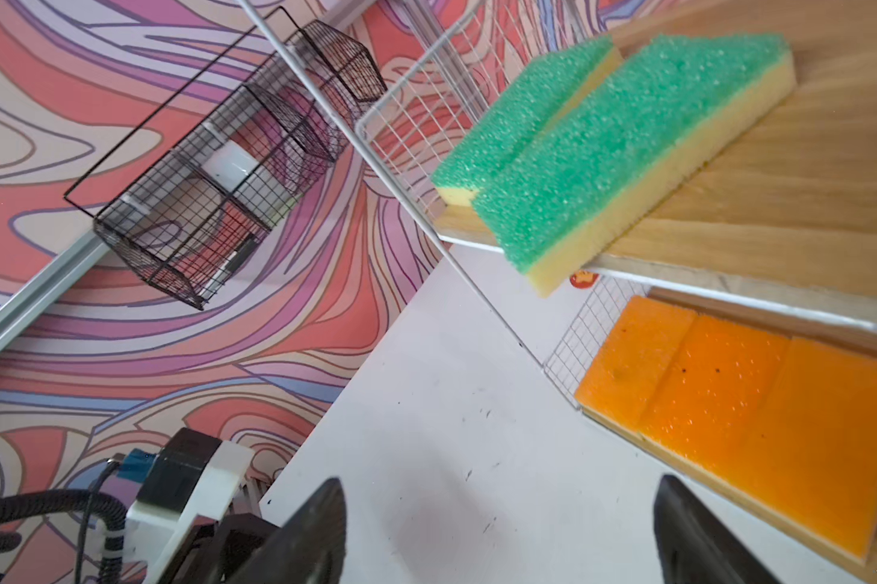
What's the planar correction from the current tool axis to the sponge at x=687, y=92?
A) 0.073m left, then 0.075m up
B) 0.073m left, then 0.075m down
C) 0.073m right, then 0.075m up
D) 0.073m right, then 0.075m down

C

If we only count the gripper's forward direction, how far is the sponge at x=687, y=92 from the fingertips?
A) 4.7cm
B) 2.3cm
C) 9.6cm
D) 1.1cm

C

